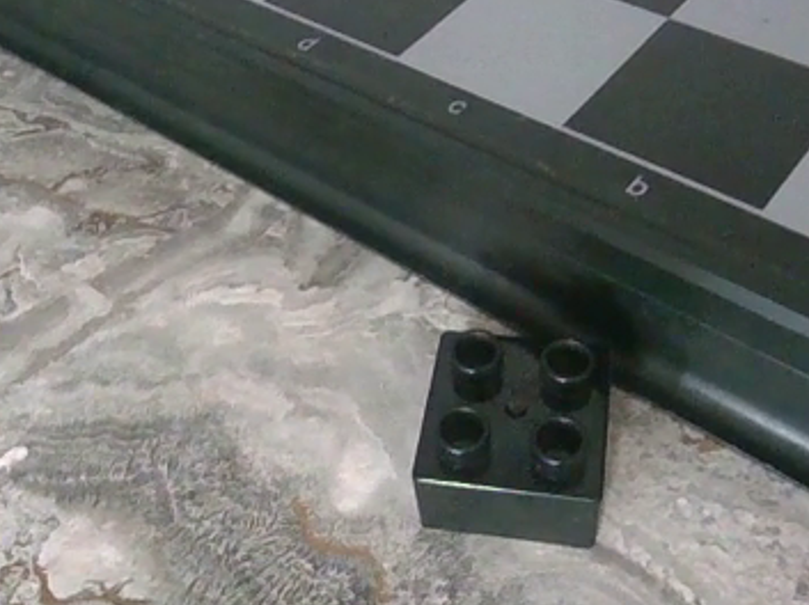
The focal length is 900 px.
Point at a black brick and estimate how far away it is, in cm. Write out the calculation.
Pixel: (514, 438)
Edge pixels: (501, 536), (523, 340)
Size in pixels = sqrt((523 - 501)**2 + (536 - 340)**2) = 197 px
Real size ~ 3.6 cm
Depth = focal length * real size / size in pixels = 900 * 3.6 / 197 = 16.4 cm
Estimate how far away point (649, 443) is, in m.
0.171
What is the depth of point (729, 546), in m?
0.158
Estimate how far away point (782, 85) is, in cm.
16.9
